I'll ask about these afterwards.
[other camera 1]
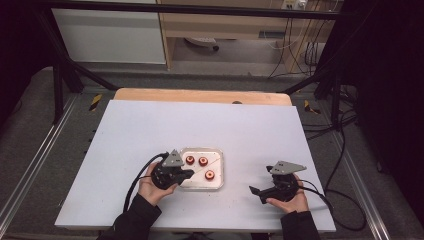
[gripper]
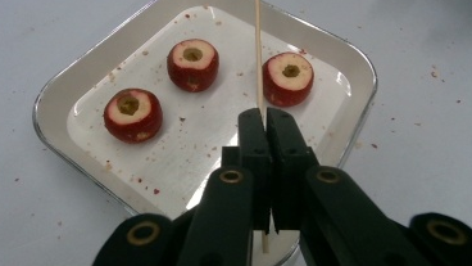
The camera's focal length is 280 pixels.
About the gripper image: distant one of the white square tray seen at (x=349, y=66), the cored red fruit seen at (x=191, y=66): white square tray
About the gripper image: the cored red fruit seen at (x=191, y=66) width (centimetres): 2.9
